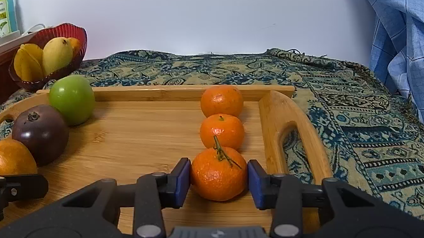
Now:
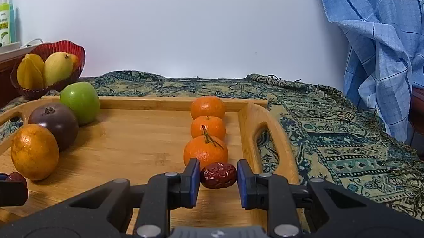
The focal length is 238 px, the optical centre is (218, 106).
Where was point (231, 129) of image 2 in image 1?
[250, 125]
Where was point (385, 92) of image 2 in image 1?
[419, 73]
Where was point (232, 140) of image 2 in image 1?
[252, 142]
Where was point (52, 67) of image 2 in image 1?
[49, 55]
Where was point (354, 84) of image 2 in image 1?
[382, 60]
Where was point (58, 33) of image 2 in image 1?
[60, 15]
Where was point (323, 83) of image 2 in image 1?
[350, 59]
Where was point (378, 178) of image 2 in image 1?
[420, 190]
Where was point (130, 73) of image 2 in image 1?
[136, 53]
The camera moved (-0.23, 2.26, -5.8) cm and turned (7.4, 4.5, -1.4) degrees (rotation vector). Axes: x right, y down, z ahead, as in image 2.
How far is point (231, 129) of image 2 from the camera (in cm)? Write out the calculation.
Same point in image 1: (250, 125)
Lens distortion: small
Without the rotation = (250, 125) rotated by (-7.4, -4.5, 1.4) degrees = (231, 157)
Parallax in y = 157 − 129 = 28 px
Pixels from centre = 157 − 106 = 51 px
Depth = (focal length × move down − pixels from centre × move ahead) / parallax = (238 × 2.26 − 51 × (-5.8)) / 28 = (537.88 − (-295.8)) / 28 = 833.68 / 28 = 29.8 cm
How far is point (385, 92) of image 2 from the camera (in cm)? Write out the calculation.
Same point in image 1: (419, 73)
Lens distortion: too large to triangulate
Depth by eye ≈ 43.2 cm
